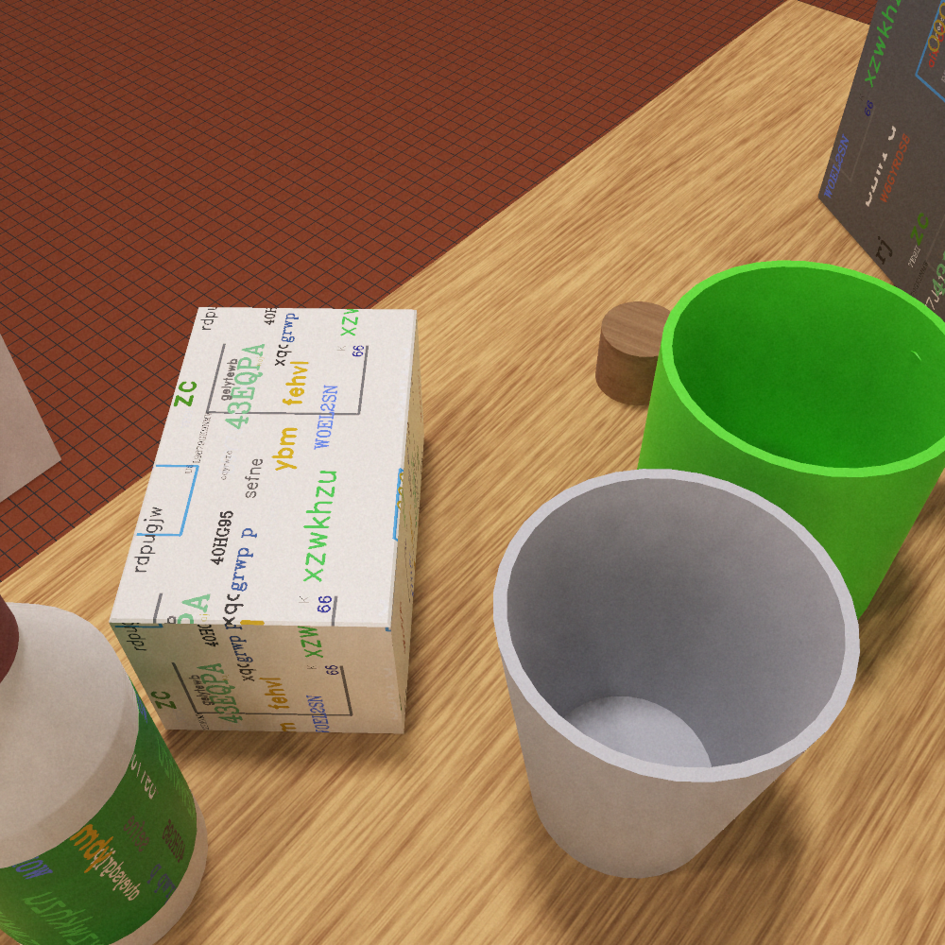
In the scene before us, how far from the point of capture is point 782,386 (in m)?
0.35

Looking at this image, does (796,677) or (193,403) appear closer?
(796,677)

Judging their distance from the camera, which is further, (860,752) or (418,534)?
(418,534)

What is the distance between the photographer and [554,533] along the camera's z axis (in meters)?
0.25

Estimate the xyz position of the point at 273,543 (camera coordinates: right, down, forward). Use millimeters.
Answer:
(-54, 19, 276)

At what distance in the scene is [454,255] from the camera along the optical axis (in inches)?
17.83

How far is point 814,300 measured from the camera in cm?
31.8

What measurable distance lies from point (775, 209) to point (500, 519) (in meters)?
0.22

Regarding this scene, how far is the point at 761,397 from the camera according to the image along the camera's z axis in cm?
35.3

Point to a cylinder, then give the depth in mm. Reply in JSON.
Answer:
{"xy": [630, 351], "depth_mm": 377}

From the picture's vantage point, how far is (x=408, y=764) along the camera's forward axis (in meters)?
0.30

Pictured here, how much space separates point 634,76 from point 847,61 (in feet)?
5.33

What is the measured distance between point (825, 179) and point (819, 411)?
0.17 metres

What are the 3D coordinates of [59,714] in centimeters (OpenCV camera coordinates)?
(-8.2, 4.8, 20.3)

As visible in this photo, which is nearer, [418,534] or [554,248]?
[418,534]

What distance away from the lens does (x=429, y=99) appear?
2017mm

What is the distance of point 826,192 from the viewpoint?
0.47 meters

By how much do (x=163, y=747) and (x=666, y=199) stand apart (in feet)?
1.12

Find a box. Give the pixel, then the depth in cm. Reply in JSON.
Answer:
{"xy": [282, 525], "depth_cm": 27.9}
